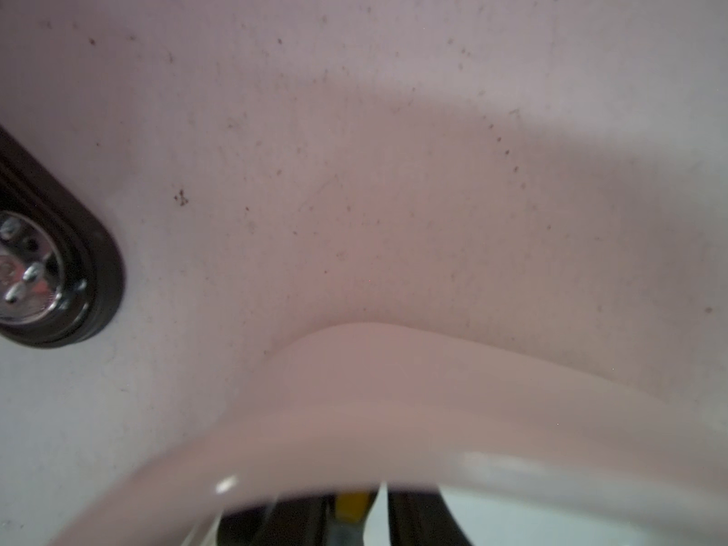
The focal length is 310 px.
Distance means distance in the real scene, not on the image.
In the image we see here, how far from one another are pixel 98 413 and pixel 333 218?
0.098 meters

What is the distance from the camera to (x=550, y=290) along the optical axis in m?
0.093

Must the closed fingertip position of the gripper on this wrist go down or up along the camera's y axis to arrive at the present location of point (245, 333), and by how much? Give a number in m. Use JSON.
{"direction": "up", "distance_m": 0.031}

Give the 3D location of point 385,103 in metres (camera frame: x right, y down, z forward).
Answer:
(0.006, -0.044, 0.084)

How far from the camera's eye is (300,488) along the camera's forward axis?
2.80 inches

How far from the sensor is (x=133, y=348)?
0.095 meters

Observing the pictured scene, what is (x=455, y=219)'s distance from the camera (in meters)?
0.090

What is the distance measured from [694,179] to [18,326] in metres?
0.194

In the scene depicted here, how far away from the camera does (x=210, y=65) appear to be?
3.20 inches

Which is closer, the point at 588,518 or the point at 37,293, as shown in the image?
the point at 37,293

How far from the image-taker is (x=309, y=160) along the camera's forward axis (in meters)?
0.086

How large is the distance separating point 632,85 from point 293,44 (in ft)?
0.305

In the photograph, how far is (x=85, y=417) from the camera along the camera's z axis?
9.9 cm

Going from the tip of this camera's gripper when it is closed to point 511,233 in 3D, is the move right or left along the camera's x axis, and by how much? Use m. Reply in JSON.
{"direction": "right", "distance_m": 0.045}

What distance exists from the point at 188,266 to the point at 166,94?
45mm

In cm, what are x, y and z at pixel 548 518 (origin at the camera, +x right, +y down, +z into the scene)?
(6.3, 7.8, 10.6)

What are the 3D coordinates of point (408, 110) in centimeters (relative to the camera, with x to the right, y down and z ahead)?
(1.2, -4.2, 8.4)

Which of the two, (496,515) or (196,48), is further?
(496,515)

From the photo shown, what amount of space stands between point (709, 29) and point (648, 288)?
66mm

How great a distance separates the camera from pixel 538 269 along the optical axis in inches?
3.63

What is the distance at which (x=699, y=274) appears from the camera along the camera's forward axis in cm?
9.4

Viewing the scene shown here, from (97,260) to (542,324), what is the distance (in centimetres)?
13.1

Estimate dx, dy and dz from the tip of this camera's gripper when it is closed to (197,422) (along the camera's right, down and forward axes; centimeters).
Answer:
(-5.3, -0.3, 0.4)

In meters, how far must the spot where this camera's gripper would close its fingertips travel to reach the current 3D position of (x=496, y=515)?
0.056
